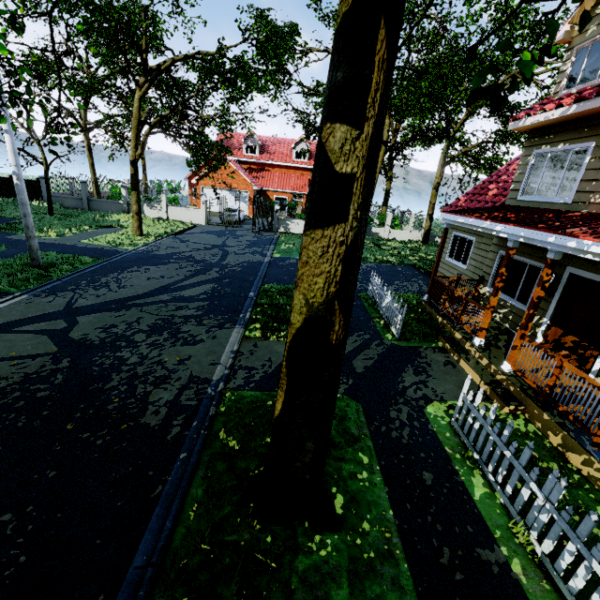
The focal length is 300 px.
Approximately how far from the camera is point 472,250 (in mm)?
13031

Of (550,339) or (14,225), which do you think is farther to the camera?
(14,225)

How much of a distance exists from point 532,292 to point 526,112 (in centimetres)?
514

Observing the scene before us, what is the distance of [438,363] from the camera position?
7648 millimetres

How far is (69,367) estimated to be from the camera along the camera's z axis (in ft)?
20.5

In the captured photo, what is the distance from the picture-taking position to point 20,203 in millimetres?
10484

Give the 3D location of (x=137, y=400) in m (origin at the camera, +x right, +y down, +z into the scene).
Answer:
(-3.03, 1.88, 5.59)

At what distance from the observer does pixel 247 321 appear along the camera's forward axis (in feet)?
30.0

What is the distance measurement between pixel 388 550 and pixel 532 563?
1.73 metres

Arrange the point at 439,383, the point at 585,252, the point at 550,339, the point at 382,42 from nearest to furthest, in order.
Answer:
the point at 382,42 → the point at 585,252 → the point at 439,383 → the point at 550,339

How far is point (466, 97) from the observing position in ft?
47.9

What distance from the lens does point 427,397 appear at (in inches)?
250

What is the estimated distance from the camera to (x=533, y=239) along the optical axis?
6.18 m

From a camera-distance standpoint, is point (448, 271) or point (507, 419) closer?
point (507, 419)

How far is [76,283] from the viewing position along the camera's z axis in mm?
10633

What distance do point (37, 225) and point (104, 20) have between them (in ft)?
37.8

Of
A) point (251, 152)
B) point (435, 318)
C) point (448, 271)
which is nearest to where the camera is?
point (435, 318)

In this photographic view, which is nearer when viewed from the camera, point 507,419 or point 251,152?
point 507,419

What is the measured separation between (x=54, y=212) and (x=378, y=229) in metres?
25.4

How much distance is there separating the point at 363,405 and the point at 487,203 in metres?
11.0

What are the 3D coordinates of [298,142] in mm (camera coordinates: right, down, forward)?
(-170, -18942, 36188)

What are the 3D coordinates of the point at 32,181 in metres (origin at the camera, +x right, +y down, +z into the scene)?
(-22.25, -9.86, 24.94)

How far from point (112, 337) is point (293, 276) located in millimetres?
8068
